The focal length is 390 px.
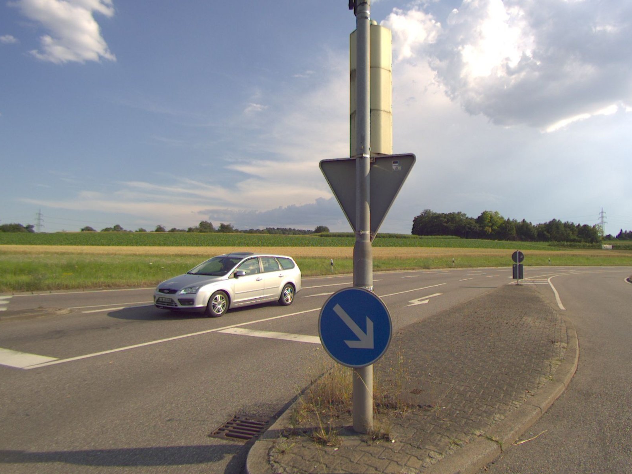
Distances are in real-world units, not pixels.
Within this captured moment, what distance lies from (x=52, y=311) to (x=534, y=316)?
11.0m

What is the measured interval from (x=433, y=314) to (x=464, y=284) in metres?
11.5

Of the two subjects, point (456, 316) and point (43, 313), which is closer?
point (456, 316)

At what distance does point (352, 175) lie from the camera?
3324 mm

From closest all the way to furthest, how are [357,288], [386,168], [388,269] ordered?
[357,288] → [386,168] → [388,269]

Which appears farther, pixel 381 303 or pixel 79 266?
pixel 79 266

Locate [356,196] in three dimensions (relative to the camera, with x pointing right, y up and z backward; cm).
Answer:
(35, 33, -328)

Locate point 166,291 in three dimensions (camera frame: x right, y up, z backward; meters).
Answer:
(-3.48, -1.23, -9.41)

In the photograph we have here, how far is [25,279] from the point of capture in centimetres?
1471

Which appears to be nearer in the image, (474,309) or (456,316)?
(456,316)

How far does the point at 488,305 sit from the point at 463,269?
25849mm

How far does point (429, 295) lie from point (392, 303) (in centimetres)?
280

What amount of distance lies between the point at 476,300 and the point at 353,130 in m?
8.97

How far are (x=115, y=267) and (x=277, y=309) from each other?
1185 cm

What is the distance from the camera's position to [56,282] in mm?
14990

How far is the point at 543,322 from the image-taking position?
7872mm

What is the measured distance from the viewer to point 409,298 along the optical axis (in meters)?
13.0

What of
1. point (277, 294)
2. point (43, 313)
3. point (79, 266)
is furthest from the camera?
point (79, 266)

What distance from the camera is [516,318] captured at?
8272mm

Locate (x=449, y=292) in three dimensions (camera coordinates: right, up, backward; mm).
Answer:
(5301, -2104, -15049)

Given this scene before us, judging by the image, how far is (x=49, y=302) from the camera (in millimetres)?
11430

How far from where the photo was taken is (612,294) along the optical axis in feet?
48.9

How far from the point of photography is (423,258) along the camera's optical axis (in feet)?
136
